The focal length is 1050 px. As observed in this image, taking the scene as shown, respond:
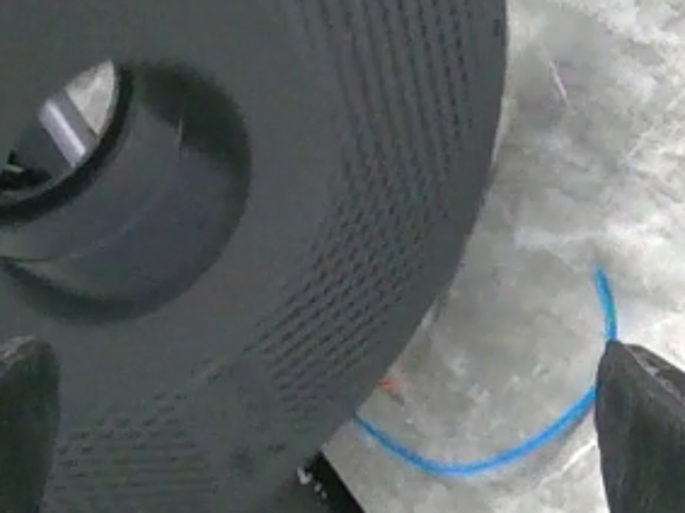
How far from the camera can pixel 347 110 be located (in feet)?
0.701

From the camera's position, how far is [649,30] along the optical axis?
0.784 feet

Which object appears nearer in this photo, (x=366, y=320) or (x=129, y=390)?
(x=129, y=390)

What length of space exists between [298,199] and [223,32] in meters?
0.043

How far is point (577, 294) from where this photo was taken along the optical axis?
0.251m

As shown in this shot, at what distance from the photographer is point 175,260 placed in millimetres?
224

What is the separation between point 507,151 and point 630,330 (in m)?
0.056

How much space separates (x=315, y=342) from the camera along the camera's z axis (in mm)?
244

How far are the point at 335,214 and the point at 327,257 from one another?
11 mm

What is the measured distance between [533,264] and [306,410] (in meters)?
0.066

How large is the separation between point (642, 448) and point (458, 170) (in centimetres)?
12.2

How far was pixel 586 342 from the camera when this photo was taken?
0.249 m

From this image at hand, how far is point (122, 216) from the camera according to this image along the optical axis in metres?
0.228

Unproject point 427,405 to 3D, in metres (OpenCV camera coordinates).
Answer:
(0.023, 0.040, 0.282)

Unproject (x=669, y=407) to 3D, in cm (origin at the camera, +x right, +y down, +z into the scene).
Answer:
(3.5, 1.6, 11.2)

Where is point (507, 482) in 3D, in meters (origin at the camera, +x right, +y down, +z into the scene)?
(0.041, 0.057, 0.264)

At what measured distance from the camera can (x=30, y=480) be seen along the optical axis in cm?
13.7

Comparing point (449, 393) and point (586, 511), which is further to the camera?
point (449, 393)

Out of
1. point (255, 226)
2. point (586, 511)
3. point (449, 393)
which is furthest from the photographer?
point (449, 393)

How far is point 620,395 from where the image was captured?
132 millimetres

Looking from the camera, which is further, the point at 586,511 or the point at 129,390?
the point at 586,511

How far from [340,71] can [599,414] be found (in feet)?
0.306

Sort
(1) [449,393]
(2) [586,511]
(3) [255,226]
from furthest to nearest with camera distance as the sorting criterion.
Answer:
(1) [449,393] > (2) [586,511] > (3) [255,226]
